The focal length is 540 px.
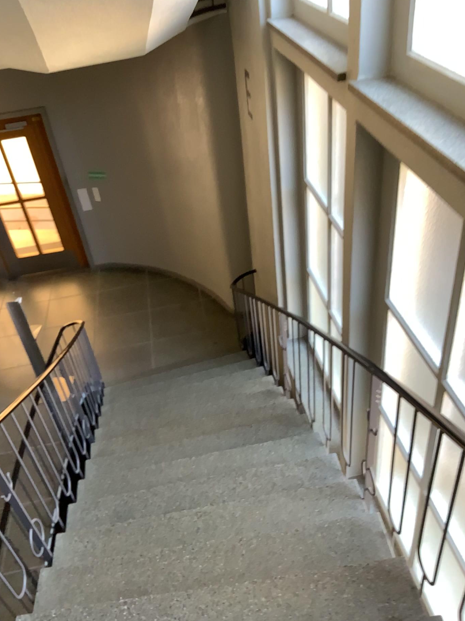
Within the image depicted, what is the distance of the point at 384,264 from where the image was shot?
2.86m

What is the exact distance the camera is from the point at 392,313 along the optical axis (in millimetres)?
2958

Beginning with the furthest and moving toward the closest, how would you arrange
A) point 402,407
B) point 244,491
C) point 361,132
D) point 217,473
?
point 217,473, point 244,491, point 361,132, point 402,407

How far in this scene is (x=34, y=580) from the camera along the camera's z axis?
239cm

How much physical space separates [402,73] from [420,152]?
56 centimetres

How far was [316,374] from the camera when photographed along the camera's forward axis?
342cm

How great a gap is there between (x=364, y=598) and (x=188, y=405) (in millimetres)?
2804

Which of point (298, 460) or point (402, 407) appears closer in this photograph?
point (402, 407)

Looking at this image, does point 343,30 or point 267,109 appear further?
point 267,109

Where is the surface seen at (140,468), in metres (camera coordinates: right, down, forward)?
(-0.61, 1.05, 3.65)

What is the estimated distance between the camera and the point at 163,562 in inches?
99.8

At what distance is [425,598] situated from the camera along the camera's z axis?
2.06m

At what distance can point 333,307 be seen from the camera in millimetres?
4097

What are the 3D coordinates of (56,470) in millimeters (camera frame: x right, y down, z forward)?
(-1003, 915, 3123)

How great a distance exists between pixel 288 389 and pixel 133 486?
166 cm

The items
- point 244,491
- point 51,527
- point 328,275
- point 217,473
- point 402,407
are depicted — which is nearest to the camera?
point 402,407

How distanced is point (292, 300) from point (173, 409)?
142 cm

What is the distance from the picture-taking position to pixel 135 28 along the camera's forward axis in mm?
3782

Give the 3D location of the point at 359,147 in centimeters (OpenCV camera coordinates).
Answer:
(59, -76, 254)

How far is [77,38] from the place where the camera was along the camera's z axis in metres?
3.67

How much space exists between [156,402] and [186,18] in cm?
317

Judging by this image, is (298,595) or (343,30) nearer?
(298,595)

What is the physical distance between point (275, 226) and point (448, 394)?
2.66 metres
